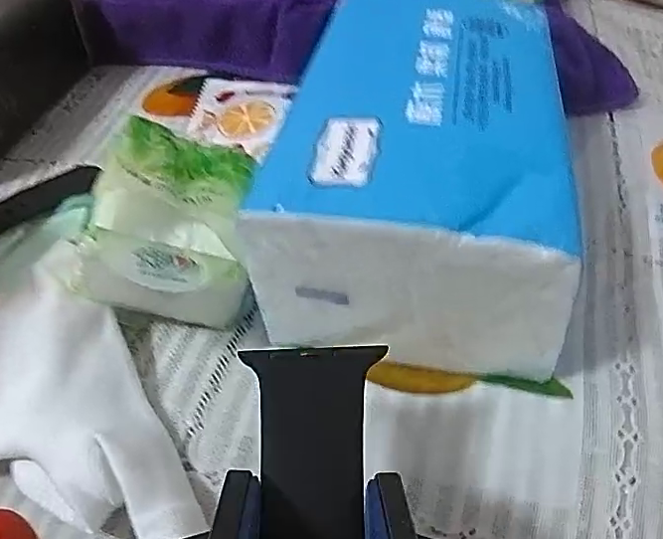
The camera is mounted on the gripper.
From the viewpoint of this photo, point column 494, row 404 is 17.1 centimeters away.
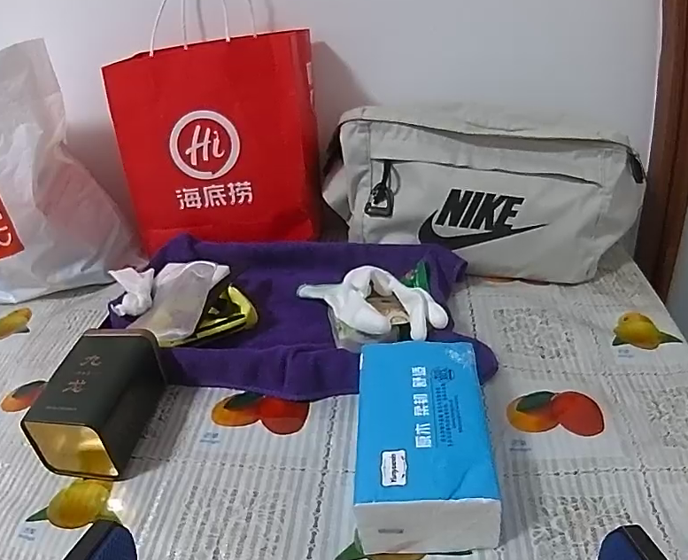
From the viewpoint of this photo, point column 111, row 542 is 8.9 centimeters away.
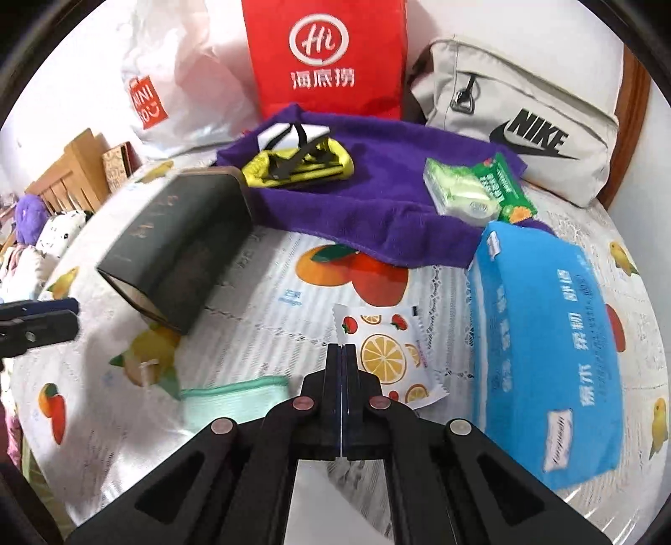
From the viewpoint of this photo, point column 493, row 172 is 23.4 centimeters away.
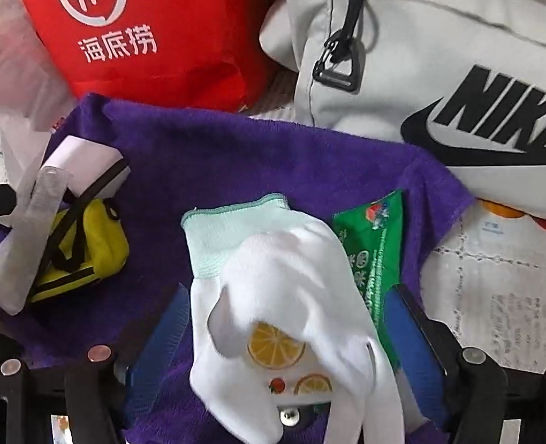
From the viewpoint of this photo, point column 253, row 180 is 24.1 centimeters away.
